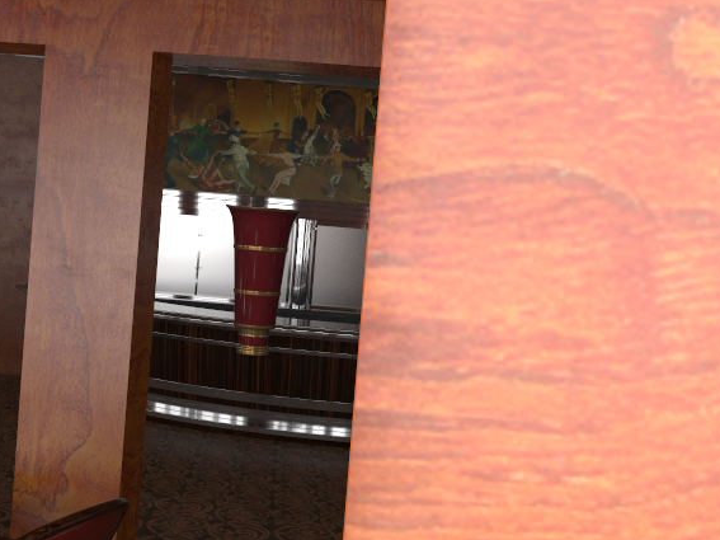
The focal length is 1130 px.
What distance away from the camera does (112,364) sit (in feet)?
11.3

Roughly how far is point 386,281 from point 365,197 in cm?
1206

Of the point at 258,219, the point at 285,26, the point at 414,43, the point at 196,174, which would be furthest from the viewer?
the point at 196,174

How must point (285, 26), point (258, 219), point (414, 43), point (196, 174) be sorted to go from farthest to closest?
point (196, 174) → point (258, 219) → point (285, 26) → point (414, 43)

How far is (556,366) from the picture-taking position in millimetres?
944

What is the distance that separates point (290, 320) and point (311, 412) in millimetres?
870

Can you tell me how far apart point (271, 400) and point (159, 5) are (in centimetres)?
710

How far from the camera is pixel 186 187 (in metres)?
12.8

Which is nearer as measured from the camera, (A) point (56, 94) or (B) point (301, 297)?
(A) point (56, 94)

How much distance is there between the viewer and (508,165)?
3.07 feet

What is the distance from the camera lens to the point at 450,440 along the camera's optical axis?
0.94 meters

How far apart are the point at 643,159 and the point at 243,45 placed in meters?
2.59

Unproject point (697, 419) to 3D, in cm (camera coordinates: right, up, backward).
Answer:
(28, -12, -95)

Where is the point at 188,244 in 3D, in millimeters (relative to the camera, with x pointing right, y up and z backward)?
(-2001, 297, -13071)

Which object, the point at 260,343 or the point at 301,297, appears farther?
the point at 301,297

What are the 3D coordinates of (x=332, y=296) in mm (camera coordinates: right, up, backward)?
(-330, -311, -13203)

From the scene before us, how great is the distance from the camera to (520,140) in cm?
94

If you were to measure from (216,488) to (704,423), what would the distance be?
7443 millimetres

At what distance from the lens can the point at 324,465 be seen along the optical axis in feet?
30.2

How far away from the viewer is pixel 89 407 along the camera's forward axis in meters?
3.45

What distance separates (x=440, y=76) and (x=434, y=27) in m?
0.04

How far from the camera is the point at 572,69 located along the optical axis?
933mm

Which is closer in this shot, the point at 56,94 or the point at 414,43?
the point at 414,43
